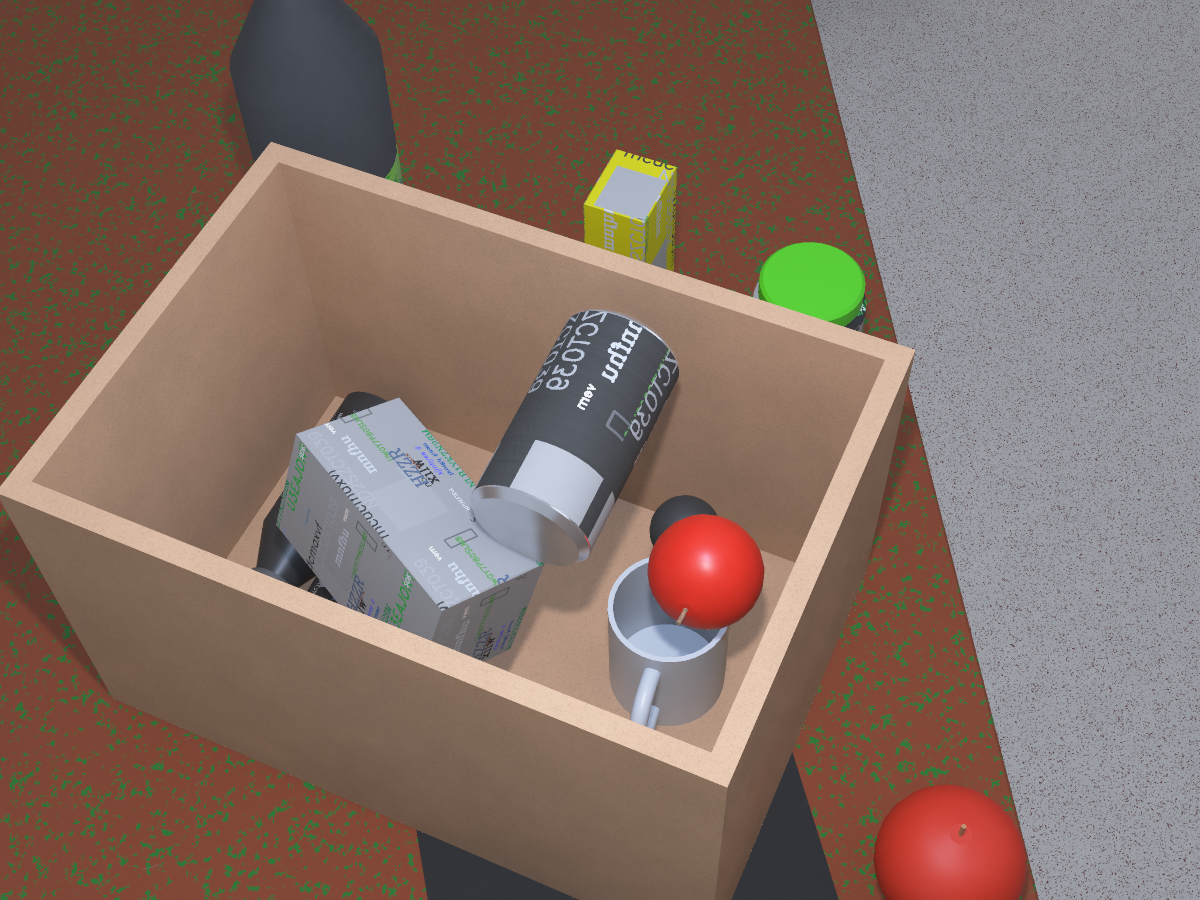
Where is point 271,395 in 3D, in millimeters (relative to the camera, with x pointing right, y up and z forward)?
(-202, 33, 1011)

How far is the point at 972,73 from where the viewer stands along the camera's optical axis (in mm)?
2498

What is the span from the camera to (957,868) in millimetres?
837

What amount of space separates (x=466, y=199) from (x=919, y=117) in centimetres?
139.8

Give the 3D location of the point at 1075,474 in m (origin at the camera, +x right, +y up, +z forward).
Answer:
(0.598, -0.031, 2.073)

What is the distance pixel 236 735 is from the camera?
932 millimetres

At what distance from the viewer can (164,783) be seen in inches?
37.28

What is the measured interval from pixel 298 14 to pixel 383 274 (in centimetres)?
15.4

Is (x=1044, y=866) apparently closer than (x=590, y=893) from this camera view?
No

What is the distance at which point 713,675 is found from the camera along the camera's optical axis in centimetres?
92.9

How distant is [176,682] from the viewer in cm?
90.4

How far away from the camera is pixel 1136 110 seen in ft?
8.026

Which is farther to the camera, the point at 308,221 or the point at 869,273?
the point at 869,273

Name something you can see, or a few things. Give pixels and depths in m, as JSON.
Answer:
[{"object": "box", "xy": [402, 532], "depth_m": 0.836}]

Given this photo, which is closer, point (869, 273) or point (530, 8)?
point (869, 273)

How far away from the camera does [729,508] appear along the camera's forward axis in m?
1.003

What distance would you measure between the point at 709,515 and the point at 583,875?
0.201 meters

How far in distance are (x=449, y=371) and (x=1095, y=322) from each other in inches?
56.01
